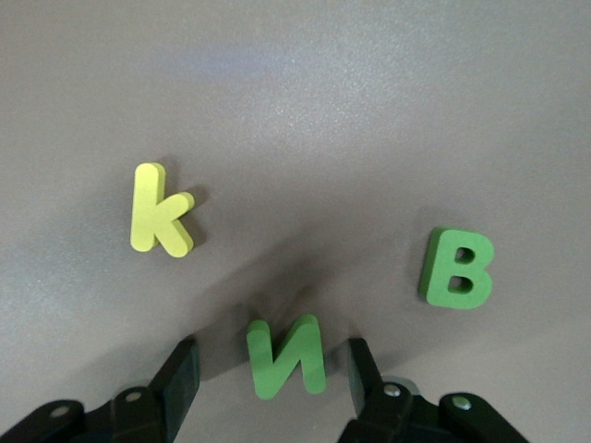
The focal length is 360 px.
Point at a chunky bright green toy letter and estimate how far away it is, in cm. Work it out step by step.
Location: (302, 345)
Edge pixels: (250, 361), (322, 353)
Apparent span = √((322 − 250)² + (361 − 353)²) = 72 px
True span ≈ 2.9 cm
Depth = focal length × true span ÷ apparent span = 360 × 2.9 ÷ 72 = 14.5 cm
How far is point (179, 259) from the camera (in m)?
0.143
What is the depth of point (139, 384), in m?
0.153
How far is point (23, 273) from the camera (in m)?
0.143
